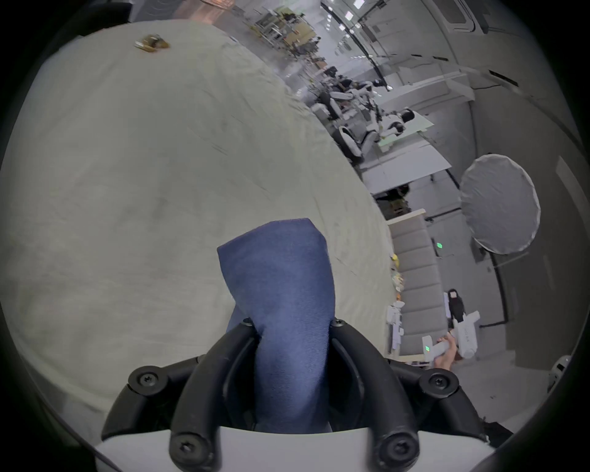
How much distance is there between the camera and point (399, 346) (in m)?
0.90

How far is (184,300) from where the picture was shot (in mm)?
157

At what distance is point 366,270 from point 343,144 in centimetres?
258.6

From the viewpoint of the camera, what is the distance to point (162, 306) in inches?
5.35

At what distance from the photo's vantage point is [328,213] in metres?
0.49

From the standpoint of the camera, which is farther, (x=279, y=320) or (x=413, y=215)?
(x=413, y=215)

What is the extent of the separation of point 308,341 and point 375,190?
3.35 metres

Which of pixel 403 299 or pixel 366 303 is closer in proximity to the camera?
pixel 366 303

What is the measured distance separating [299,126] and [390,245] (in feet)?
3.69

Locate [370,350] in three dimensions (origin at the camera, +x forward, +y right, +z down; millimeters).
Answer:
(63, 34, 51)

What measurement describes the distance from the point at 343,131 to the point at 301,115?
255.9 centimetres

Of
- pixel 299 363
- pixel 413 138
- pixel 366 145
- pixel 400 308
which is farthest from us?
pixel 413 138

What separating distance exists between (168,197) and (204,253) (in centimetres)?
8.2

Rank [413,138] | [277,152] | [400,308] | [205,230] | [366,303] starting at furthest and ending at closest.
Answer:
[413,138] > [400,308] > [366,303] > [277,152] > [205,230]

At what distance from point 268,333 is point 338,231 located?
469mm

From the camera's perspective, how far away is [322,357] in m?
0.07

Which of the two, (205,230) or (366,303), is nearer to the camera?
(205,230)

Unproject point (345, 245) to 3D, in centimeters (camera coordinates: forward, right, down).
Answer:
(52.9, 15.5, 2.5)

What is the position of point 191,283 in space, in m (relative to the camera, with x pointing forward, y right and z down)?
(0.170, -0.116, 0.052)

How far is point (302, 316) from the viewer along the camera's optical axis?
0.08 metres

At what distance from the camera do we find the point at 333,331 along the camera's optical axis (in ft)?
0.28

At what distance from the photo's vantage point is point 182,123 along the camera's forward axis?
19.8cm

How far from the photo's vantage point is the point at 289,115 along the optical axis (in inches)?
20.23
